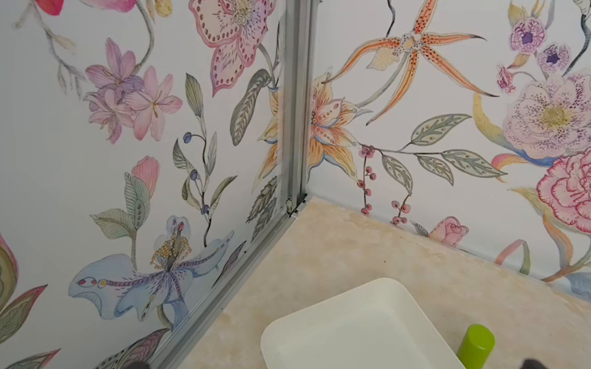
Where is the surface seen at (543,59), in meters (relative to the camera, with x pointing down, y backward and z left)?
(-0.141, -0.407, -0.297)

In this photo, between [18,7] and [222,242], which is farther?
[222,242]

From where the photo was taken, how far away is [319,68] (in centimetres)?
56.0

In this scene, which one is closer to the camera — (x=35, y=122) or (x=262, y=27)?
(x=35, y=122)

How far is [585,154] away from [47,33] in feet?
1.845

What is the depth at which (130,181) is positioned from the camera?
0.367 metres

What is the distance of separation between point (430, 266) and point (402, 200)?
0.113 meters

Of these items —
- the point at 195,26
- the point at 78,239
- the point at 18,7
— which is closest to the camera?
the point at 18,7

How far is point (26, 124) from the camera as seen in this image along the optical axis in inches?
10.63

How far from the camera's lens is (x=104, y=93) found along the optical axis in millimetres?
313

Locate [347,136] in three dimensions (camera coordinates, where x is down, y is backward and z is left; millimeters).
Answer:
(-74, -594, -87)

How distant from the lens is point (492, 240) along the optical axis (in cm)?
55.3

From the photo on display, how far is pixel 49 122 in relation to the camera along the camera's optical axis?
0.283 m

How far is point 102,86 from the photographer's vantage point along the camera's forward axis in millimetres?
309

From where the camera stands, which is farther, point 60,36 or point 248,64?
point 248,64

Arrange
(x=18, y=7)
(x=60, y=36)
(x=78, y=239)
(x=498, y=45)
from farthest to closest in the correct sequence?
(x=498, y=45) → (x=78, y=239) → (x=60, y=36) → (x=18, y=7)

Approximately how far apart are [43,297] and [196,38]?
0.825ft

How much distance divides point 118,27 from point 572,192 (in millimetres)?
551

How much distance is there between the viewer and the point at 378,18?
1.578 feet

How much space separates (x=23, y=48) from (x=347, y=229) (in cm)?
45.1

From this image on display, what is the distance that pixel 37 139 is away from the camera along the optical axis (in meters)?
0.280

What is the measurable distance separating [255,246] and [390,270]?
228 mm

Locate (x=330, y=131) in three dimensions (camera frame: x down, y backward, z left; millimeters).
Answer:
(-83, -606, -61)
